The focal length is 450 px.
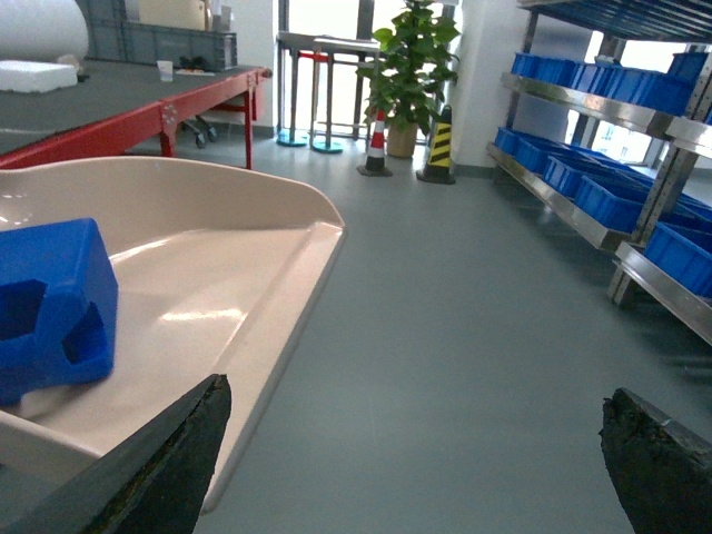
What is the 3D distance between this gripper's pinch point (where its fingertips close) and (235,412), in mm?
100

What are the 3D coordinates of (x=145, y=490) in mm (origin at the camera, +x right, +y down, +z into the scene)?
(-34, 33, 68)

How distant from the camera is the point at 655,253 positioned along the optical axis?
1.93 meters

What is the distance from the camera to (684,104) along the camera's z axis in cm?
204.1

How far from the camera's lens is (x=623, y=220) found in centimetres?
224.9

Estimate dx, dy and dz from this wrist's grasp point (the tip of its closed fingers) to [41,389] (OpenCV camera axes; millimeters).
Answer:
(-148, 26, 89)

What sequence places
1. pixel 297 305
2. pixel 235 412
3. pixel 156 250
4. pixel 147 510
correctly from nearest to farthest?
pixel 147 510
pixel 235 412
pixel 297 305
pixel 156 250

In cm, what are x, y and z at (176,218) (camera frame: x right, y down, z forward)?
(-13.1, -4.1, 31.0)

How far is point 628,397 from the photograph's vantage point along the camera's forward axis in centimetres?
8.9

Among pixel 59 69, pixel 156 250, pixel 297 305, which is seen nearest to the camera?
pixel 297 305

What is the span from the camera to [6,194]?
0.25m

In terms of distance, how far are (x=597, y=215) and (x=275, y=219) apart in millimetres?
2402

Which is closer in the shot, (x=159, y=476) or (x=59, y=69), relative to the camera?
(x=159, y=476)

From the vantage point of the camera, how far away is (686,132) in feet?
5.87

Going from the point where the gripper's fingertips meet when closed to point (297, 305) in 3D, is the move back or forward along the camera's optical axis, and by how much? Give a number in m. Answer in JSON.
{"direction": "forward", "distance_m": 0.139}

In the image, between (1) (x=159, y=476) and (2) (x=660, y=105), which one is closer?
(1) (x=159, y=476)

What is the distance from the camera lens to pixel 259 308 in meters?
0.24

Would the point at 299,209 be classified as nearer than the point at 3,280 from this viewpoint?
No

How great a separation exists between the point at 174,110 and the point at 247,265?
181.1 centimetres

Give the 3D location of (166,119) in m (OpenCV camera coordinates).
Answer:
(-0.778, -0.619, 1.742)

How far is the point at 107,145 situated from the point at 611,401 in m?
1.54

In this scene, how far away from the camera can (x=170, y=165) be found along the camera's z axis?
1.021ft

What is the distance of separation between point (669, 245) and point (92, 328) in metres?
2.18

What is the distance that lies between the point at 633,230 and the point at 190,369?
8.216ft

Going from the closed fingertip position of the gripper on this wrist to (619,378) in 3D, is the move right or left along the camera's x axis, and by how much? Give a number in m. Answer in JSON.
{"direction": "right", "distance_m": 1.033}

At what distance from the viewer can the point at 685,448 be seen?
7.5 cm

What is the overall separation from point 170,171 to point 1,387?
182mm
